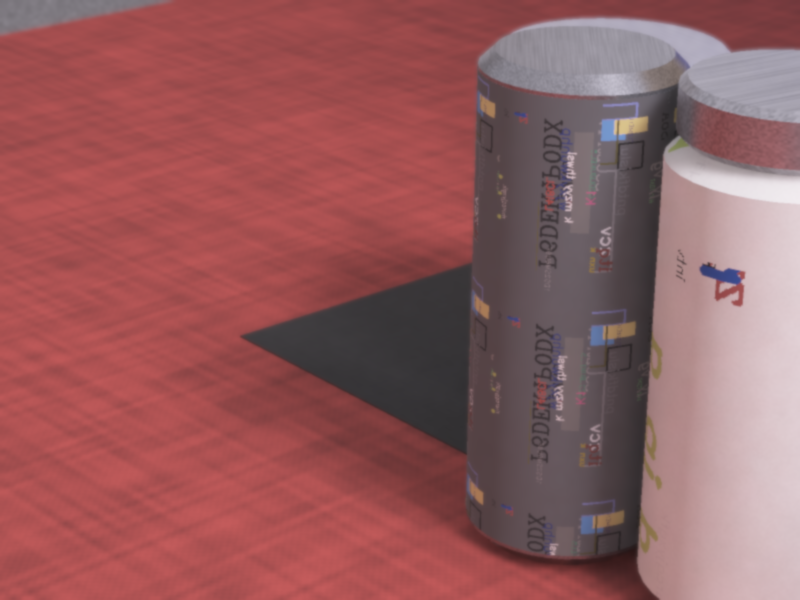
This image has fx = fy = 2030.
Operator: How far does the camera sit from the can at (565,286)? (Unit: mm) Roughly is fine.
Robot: 500 millimeters
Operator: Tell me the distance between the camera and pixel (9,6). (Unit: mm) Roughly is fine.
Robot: 3494 millimeters
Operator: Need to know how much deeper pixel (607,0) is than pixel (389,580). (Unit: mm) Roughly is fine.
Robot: 566 millimeters
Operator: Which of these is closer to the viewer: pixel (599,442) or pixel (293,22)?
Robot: pixel (599,442)
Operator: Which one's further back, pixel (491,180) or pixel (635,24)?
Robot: pixel (635,24)
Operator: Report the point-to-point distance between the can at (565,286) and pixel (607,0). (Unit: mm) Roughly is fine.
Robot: 619 millimeters
